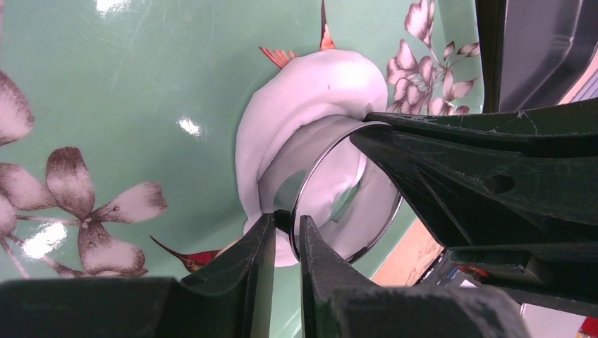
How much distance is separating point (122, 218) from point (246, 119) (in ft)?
0.213

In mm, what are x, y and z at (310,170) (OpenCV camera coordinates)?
(3, 0, 140)

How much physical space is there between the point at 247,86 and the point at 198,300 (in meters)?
0.105

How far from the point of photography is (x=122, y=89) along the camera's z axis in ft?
0.340

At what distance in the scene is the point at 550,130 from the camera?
4.14 inches

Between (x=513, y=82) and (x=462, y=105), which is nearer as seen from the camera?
(x=462, y=105)

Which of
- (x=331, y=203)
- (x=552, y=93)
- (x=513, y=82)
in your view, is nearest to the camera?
(x=331, y=203)

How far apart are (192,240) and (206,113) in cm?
6.1

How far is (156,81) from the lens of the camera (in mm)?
109

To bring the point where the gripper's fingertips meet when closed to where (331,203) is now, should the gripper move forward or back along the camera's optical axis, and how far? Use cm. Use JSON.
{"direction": "forward", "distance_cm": 4.0}

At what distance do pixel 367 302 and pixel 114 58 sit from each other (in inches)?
4.31

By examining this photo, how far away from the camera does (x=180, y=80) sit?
114 millimetres

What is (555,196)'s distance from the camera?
0.296ft

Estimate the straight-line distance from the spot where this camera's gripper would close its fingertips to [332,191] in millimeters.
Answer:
45

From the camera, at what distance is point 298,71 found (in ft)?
0.456

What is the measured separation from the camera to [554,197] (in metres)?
0.090

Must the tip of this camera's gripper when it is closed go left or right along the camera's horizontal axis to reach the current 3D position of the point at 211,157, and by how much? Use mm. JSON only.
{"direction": "left", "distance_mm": 32}

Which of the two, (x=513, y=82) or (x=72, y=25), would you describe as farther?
(x=513, y=82)

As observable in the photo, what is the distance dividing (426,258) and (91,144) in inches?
13.25

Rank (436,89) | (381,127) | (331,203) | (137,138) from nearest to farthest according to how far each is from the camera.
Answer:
1. (137,138)
2. (381,127)
3. (331,203)
4. (436,89)

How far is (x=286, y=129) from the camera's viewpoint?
148 mm

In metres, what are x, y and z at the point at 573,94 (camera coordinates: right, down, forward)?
(0.367, -0.106, 0.407)

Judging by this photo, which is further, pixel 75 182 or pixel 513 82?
pixel 513 82

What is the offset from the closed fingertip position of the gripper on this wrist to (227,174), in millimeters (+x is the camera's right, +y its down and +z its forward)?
(-28, -23, -7)

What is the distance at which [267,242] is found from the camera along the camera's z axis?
0.110 metres

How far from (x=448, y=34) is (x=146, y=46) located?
0.188m

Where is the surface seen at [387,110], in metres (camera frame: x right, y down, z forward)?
(0.054, -0.039, 0.195)
